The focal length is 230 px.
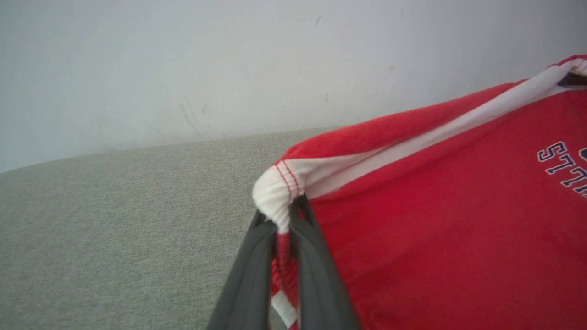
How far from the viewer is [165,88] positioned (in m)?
0.379

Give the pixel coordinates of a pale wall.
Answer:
(229, 59)

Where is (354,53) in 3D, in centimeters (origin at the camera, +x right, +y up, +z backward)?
(11.2, 19.1, -39.9)

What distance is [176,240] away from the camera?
17.7 cm

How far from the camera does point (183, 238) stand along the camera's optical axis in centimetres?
17.9

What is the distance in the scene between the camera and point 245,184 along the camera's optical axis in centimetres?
22.7

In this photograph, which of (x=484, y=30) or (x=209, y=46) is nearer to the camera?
(x=209, y=46)

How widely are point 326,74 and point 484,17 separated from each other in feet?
1.032

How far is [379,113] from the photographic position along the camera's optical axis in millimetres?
499

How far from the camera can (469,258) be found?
0.488 ft

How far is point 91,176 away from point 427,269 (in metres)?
0.347

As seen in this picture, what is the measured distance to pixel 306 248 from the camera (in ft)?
0.220

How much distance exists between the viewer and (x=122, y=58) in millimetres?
334

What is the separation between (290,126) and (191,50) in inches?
8.89

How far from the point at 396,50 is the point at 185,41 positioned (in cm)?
36.5

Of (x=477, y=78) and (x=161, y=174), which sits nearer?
(x=161, y=174)

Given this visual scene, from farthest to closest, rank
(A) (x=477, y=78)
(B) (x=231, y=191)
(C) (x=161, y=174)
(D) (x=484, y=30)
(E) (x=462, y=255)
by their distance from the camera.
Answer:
(A) (x=477, y=78) → (D) (x=484, y=30) → (C) (x=161, y=174) → (B) (x=231, y=191) → (E) (x=462, y=255)

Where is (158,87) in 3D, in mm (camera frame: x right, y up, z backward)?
(-226, 122, -376)
